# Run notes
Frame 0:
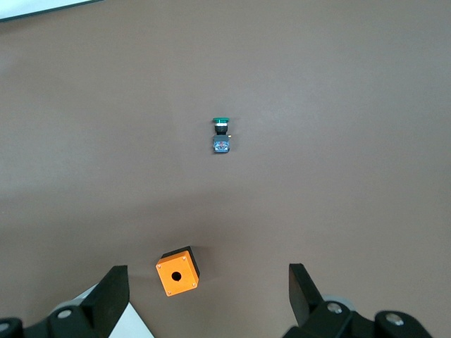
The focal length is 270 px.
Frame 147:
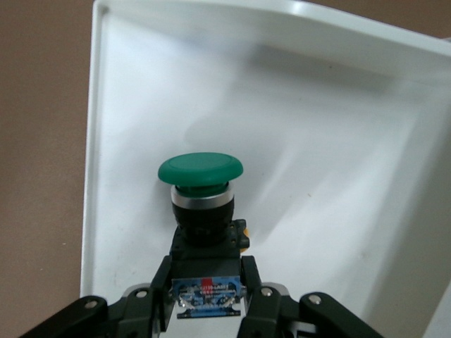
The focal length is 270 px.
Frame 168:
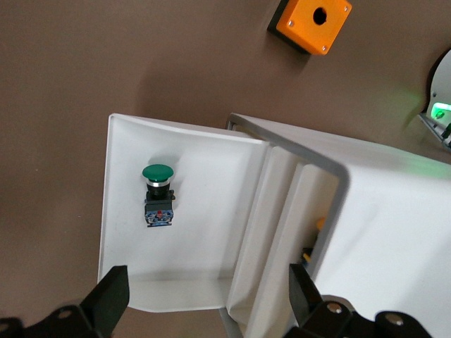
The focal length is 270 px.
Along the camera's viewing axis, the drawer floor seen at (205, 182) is 400 mm out.
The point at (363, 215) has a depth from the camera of 202 mm.
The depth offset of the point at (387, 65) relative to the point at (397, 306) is 246 mm.
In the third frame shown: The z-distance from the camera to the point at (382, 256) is 224 mm.
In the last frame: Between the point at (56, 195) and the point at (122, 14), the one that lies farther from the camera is the point at (56, 195).
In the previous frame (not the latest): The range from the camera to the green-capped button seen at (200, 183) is 123 mm.
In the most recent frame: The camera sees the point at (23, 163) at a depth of 390 mm.
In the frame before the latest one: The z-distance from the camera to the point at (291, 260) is 207 mm.
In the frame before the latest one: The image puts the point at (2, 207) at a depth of 230 mm.
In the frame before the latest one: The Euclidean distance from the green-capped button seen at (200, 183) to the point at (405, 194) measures 151 mm.
